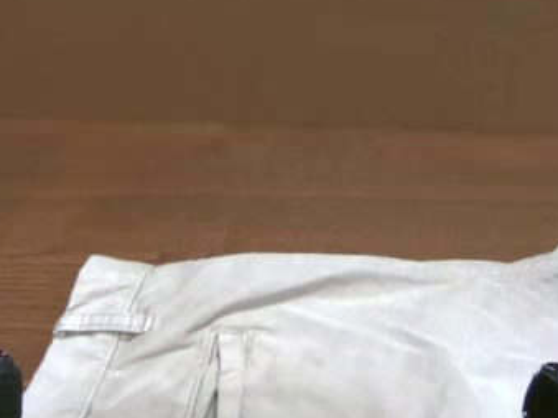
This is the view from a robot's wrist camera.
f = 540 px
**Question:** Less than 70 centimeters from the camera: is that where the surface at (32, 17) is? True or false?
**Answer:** True

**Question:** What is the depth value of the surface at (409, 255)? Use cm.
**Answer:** 40.5 centimeters

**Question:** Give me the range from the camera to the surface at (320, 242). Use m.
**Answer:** 0.415 meters

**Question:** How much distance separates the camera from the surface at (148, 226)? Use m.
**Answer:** 0.429 meters

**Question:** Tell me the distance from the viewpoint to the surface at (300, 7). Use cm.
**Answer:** 53.6 centimeters

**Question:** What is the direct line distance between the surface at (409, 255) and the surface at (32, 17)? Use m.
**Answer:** 0.446 meters

